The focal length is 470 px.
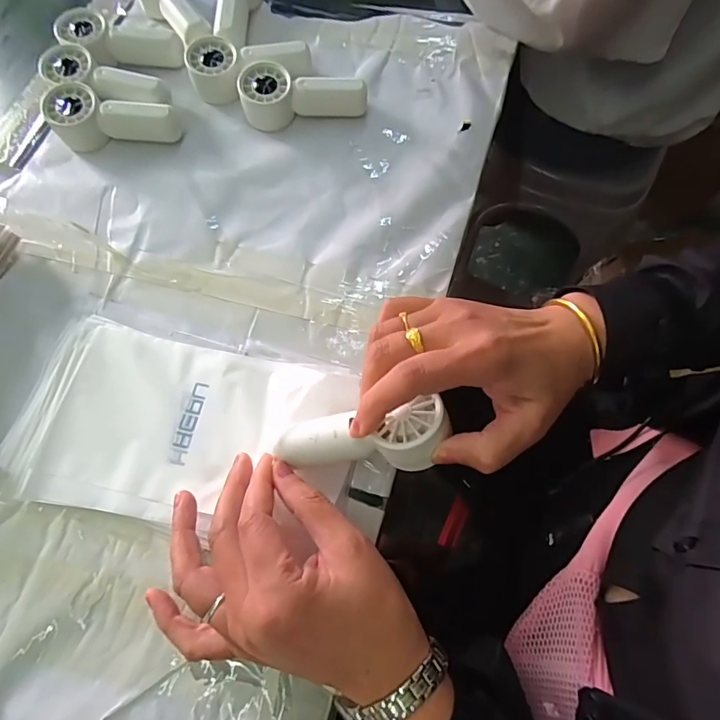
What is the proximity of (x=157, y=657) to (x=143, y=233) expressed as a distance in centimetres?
30.8

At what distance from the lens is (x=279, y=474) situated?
0.279m

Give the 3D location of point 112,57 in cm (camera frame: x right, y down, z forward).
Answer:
(-23.5, -28.7, 44.4)

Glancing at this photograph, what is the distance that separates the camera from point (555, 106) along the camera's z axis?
59.5 centimetres

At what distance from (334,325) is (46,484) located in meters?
0.224

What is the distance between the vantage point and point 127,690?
273 millimetres

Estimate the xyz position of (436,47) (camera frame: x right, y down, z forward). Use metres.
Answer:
(0.075, -0.307, 0.460)

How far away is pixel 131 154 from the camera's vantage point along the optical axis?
1.374 feet

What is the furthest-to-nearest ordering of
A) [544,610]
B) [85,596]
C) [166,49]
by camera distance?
[166,49]
[544,610]
[85,596]

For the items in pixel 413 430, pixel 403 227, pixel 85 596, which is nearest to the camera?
pixel 413 430

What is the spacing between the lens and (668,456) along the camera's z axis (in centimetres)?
32.3

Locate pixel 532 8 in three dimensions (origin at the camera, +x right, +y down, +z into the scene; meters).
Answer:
(0.160, -0.326, 0.435)

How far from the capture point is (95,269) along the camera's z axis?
37.8cm

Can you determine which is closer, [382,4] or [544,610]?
[544,610]

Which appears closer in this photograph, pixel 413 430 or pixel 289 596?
pixel 289 596

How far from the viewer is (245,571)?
23.7 cm

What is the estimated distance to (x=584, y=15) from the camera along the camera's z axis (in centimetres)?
42.6

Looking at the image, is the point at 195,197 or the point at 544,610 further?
the point at 195,197

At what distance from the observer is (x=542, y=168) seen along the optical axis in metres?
0.745

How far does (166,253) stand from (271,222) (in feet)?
0.292

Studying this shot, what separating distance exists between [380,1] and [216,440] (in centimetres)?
47.6

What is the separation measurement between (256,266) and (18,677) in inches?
12.02

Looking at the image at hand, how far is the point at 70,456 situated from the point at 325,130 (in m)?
0.340
